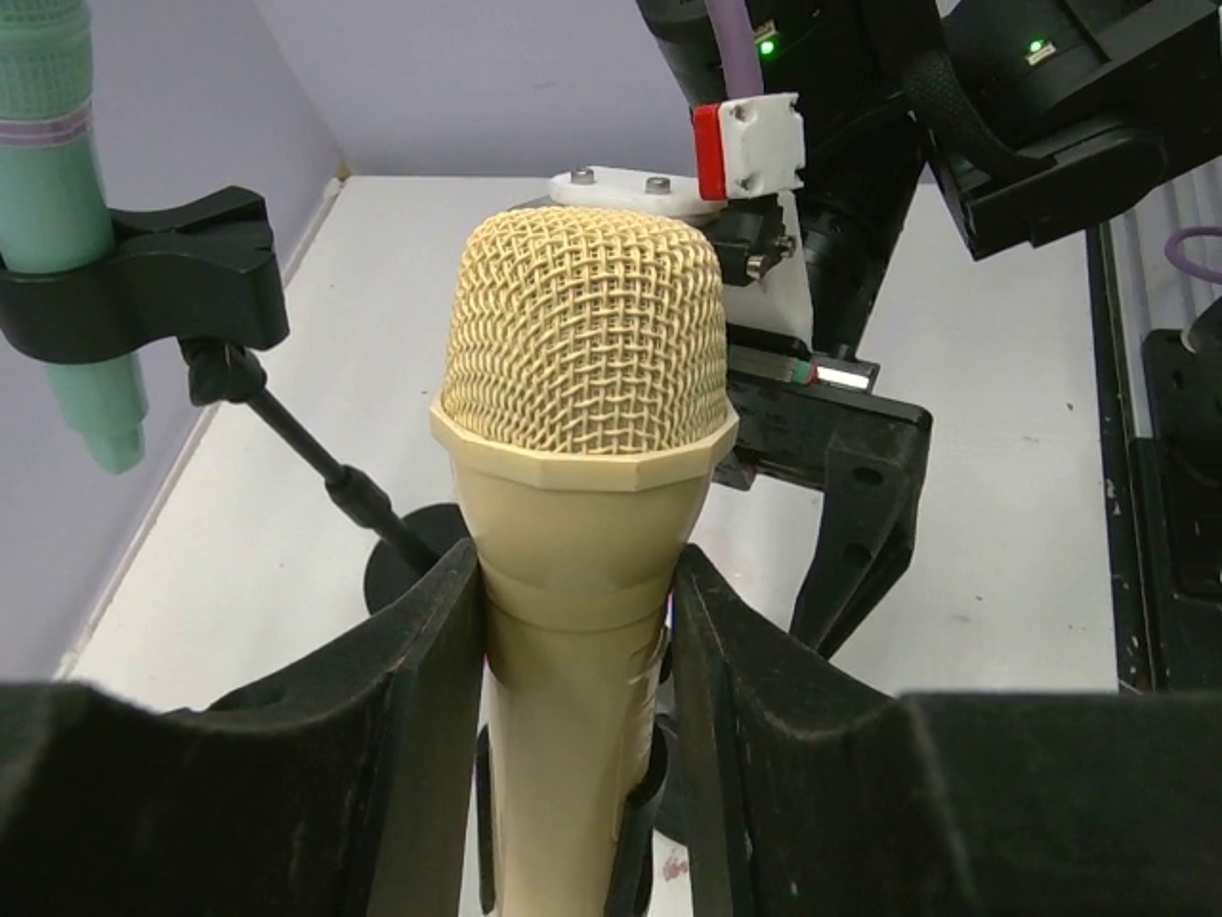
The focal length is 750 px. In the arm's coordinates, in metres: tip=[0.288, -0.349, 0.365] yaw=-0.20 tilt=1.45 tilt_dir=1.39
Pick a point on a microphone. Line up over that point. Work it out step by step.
Microphone: pixel (583, 344)
Spot straight below the gripper: (584, 561)
Error right in the image ≈ 0.012 m
Error up in the image ≈ 0.005 m
Image right, in the arm's axes = (cos(yaw), sin(yaw)) = (cos(-0.20), sin(-0.20)) = (0.980, -0.199)
Image up, in the arm's axes = (-sin(yaw), cos(yaw)) = (0.199, 0.980)
Move = error right × image right + error up × image up = 0.012 × (0.980, -0.199) + 0.005 × (0.199, 0.980) = (0.013, 0.003) m
New position = tip + move = (0.288, -0.349) + (0.013, 0.003) = (0.301, -0.346) m
Distance to move = √(0.013² + 0.003²) = 0.013 m
Lined up already (within 0.02 m)? 0.013 < 0.02, so yes
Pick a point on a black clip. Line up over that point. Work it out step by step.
Black clip: pixel (144, 283)
Spot straight below the gripper: (584, 561)
Error right in the image ≈ -0.169 m
Error up in the image ≈ 0.134 m
Image right, in the arm's axes = (cos(yaw), sin(yaw)) = (cos(-0.20), sin(-0.20)) = (0.980, -0.199)
Image up, in the arm's axes = (-sin(yaw), cos(yaw)) = (0.199, 0.980)
Move = error right × image right + error up × image up = -0.169 × (0.980, -0.199) + 0.134 × (0.199, 0.980) = (-0.139, 0.165) m
New position = tip + move = (0.288, -0.349) + (-0.139, 0.165) = (0.149, -0.184) m
Distance to move = √((-0.139)² + 0.165²) = 0.216 m
Lined up already (within 0.02 m)? 0.216 ≥ 0.02, so no
